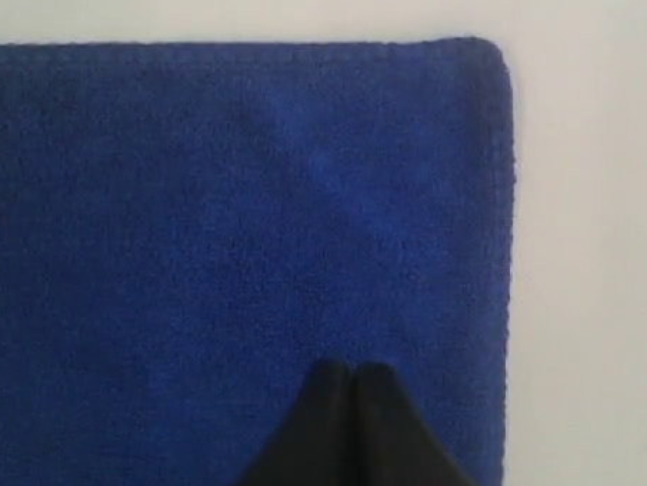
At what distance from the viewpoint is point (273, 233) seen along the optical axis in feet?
0.571

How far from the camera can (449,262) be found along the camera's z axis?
176 mm

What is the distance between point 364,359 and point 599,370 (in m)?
0.062

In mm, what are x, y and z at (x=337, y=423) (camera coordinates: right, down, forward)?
(2, 24, 94)

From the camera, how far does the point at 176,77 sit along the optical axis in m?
0.172

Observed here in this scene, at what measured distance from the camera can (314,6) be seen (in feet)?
0.574

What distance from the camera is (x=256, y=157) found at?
17.3cm

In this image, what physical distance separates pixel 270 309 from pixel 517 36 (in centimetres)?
9.3

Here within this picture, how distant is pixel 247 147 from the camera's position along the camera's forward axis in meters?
0.173

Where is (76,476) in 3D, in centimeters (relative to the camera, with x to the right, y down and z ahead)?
(-5.9, 5.6, 17.3)

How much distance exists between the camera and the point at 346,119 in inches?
6.85

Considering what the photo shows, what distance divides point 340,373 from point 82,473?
3.70 inches

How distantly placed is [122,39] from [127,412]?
0.296 feet

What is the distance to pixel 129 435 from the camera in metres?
0.174

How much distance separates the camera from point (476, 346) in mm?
178

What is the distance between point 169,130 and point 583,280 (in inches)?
4.39

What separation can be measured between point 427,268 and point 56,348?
92 mm

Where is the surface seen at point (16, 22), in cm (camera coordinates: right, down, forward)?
(-7.3, -5.3, 17.1)
